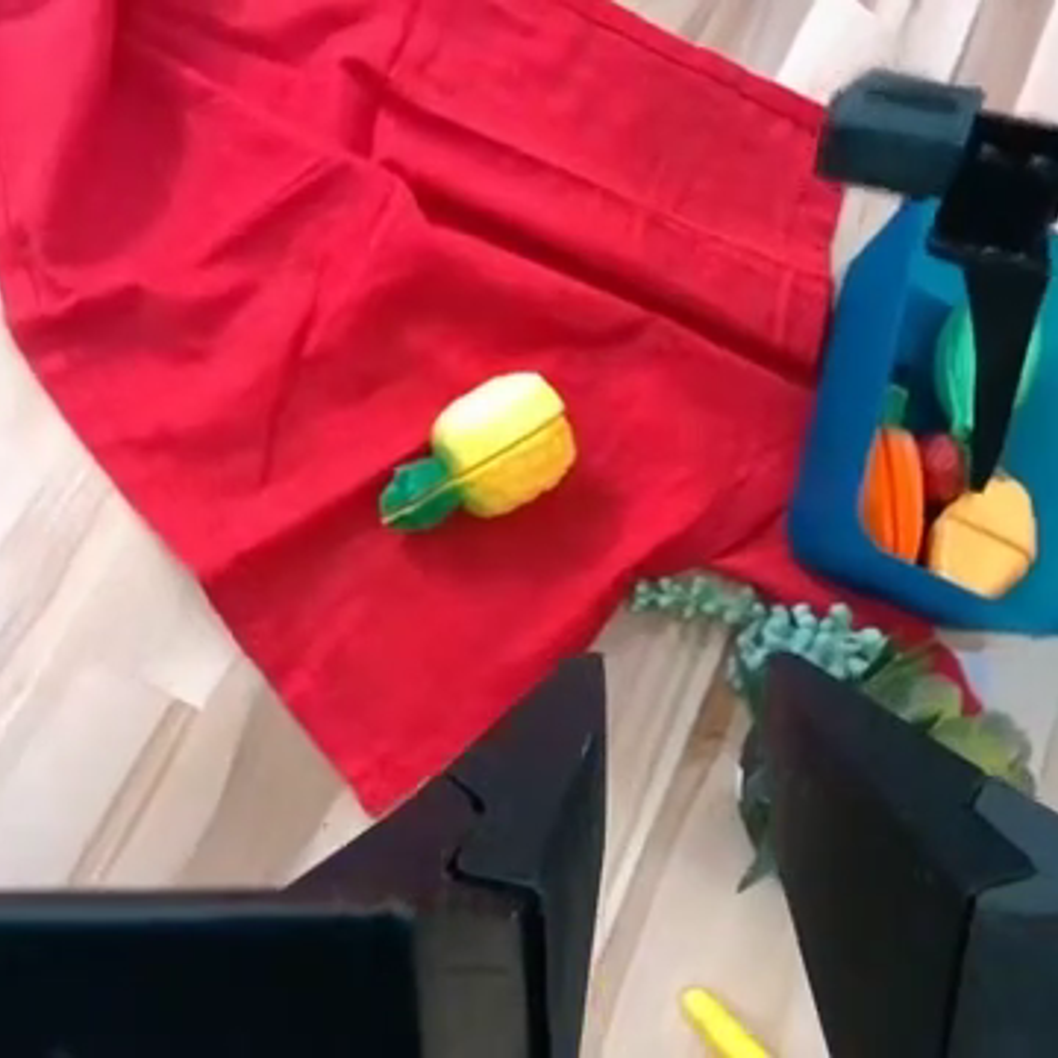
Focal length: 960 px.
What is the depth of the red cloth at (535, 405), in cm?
39.7
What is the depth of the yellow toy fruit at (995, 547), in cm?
41.9
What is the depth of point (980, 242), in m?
0.217
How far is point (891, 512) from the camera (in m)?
0.415
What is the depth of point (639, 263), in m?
0.425
